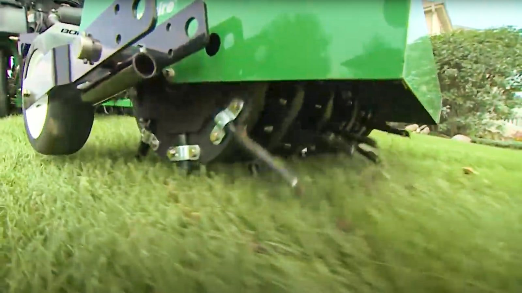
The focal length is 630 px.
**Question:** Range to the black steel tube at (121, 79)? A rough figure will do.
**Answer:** It's roughly 1039 mm from the lens.

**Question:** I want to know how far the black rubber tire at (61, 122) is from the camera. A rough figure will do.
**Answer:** 1304 mm or so.

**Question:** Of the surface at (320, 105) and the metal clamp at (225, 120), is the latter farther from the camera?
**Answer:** no

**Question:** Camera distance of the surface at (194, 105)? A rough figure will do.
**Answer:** Its depth is about 1140 mm.

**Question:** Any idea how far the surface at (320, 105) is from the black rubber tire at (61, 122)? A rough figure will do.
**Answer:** Roughly 536 mm in a straight line.

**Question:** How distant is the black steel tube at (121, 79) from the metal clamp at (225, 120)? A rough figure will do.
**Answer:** Estimated: 185 mm.

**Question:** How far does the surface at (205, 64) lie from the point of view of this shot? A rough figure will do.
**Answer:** 1053 mm, roughly.

